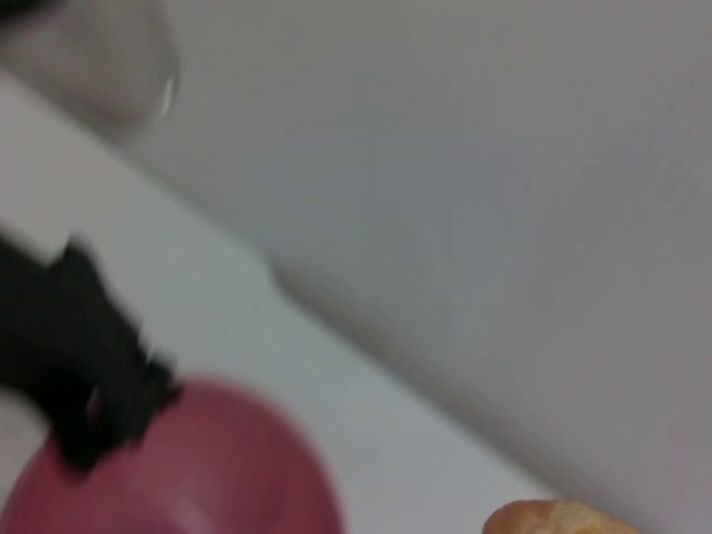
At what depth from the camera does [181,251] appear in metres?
0.563

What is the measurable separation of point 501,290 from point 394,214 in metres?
0.093

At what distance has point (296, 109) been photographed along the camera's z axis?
49.6cm

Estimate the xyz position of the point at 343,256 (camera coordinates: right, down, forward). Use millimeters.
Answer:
(-16, -10, 526)

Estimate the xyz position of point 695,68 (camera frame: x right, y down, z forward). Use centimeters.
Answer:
(16.6, -10.0, 34.0)

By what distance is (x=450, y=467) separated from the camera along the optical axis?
490 mm

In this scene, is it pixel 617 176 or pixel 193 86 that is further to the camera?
pixel 193 86

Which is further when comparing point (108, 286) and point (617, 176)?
point (108, 286)

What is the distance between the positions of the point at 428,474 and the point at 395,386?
79 mm

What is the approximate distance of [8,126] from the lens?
0.610 metres

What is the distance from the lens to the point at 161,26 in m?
0.538

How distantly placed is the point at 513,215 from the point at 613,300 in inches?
3.18

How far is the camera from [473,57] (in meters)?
0.407

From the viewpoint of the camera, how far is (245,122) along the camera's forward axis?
0.527 meters

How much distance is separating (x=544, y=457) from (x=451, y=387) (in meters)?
0.083

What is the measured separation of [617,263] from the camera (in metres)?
0.406

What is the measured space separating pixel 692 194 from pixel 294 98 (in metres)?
0.274

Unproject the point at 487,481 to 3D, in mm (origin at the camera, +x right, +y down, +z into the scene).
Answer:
(90, 155, 493)

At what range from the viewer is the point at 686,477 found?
0.436 m

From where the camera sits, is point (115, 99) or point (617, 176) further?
point (115, 99)

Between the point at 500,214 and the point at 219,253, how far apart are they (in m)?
0.256
